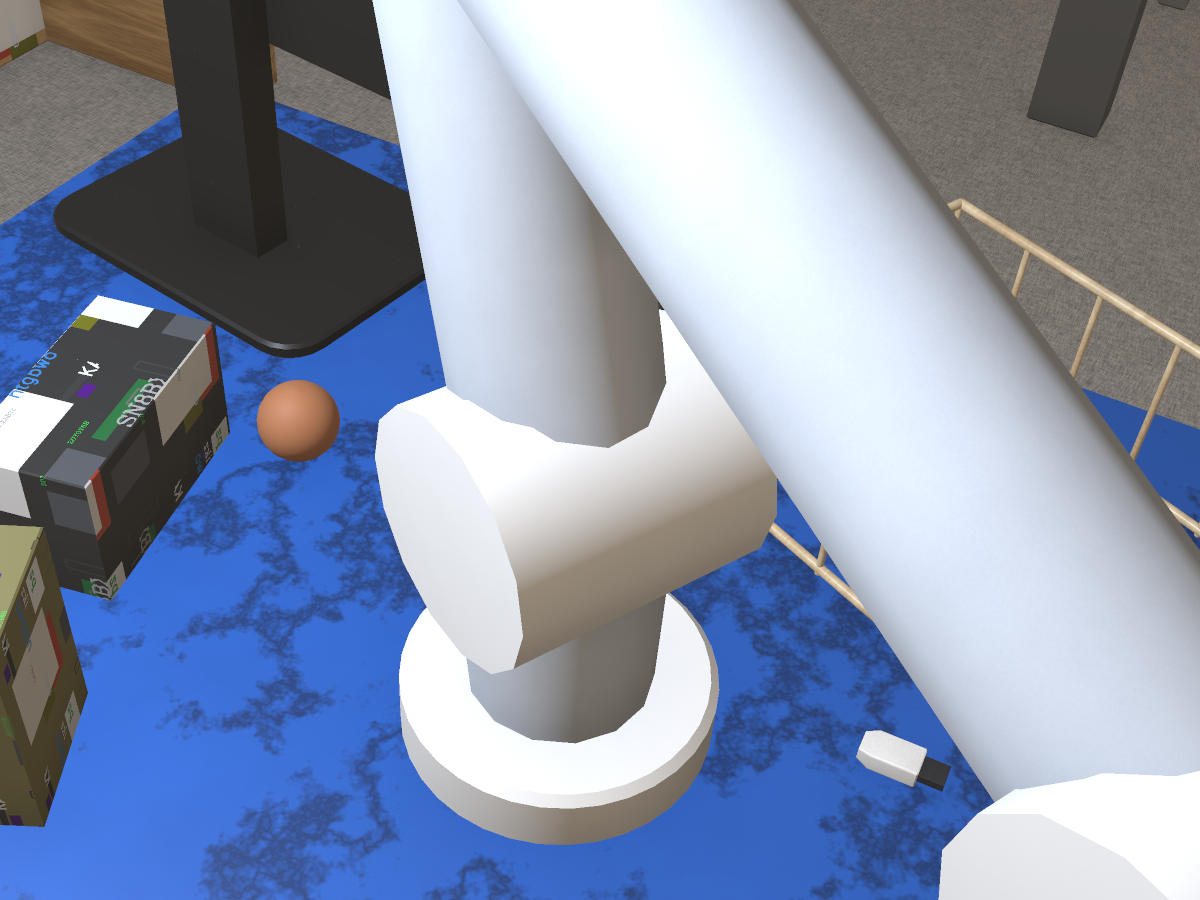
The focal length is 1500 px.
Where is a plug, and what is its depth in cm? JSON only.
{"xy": [901, 760], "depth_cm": 66.5}
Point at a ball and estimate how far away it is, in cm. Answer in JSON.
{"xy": [298, 420], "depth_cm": 76.3}
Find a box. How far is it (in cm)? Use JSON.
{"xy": [111, 437], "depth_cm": 68.7}
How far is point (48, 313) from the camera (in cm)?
86.9
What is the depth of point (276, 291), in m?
0.882
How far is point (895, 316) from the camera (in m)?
0.385
